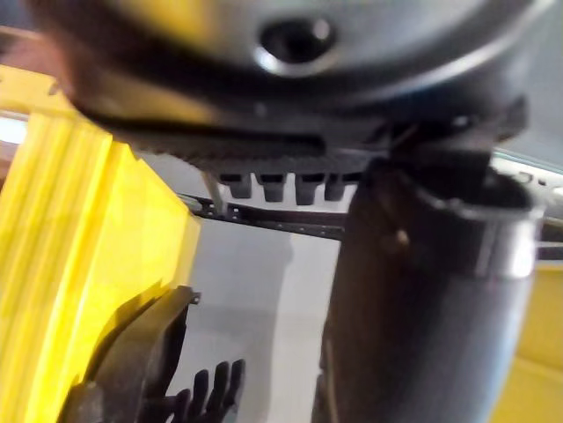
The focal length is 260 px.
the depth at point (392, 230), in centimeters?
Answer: 5.2
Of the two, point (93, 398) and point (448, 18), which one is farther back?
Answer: point (93, 398)
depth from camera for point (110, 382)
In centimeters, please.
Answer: 17.9
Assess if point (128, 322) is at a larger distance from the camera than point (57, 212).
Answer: Yes.
